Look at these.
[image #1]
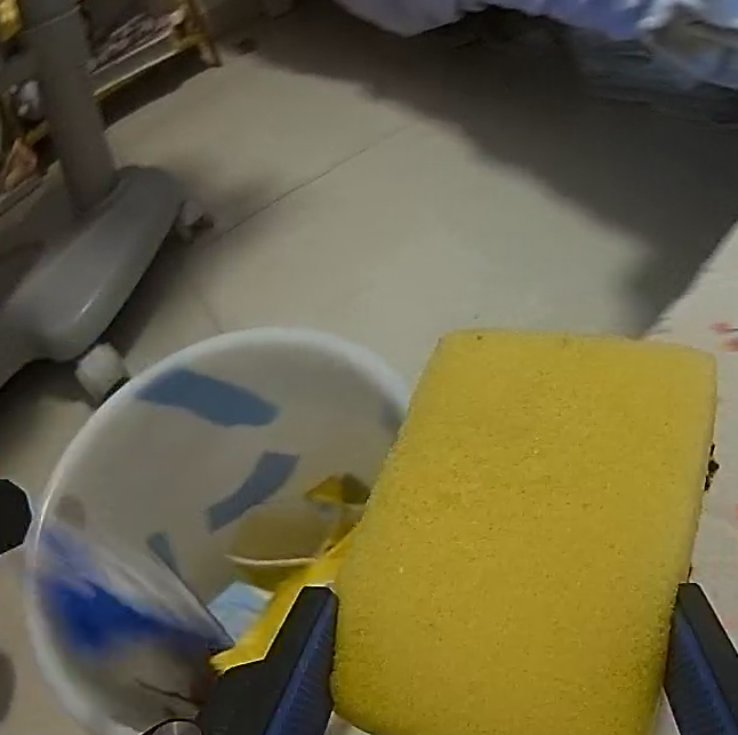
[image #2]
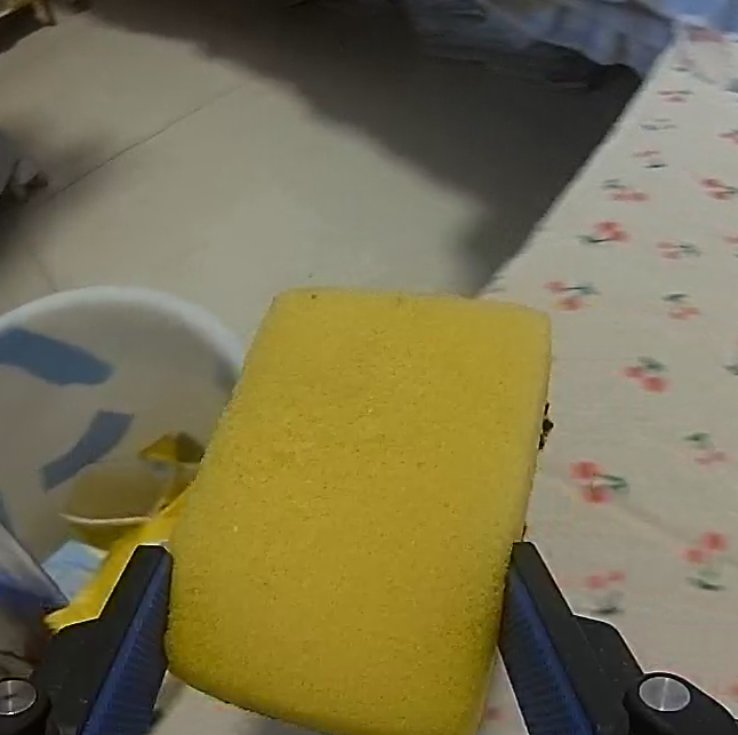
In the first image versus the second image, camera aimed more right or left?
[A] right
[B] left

B

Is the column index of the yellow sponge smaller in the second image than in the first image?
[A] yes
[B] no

A

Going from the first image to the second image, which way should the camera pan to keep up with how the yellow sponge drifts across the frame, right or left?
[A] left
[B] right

A

